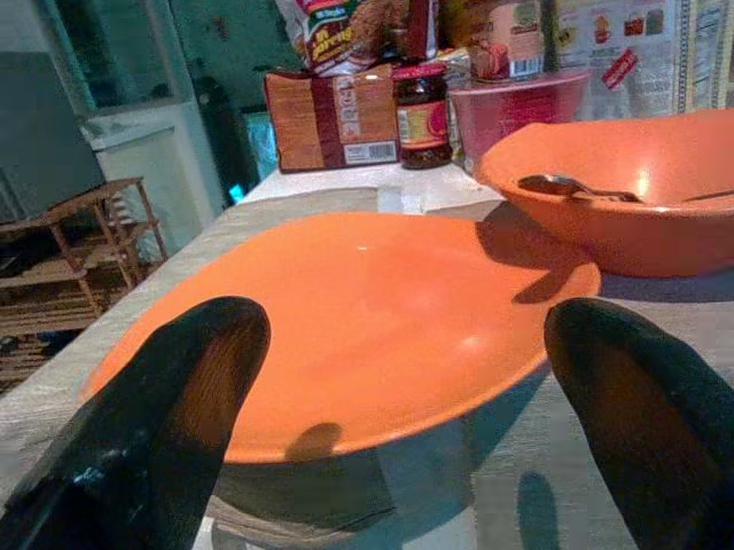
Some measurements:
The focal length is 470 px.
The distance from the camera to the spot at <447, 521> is 237 millimetres.
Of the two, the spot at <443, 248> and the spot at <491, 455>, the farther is the spot at <443, 248>.
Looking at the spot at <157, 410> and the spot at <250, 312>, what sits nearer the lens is the spot at <157, 410>.
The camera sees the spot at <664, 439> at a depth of 66 millimetres.
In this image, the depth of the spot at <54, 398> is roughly 220 millimetres.
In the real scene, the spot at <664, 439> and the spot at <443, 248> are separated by 214 millimetres, point to point.
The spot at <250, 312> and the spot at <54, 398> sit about 186 millimetres from each other.
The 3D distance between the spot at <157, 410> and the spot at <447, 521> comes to 217 millimetres.
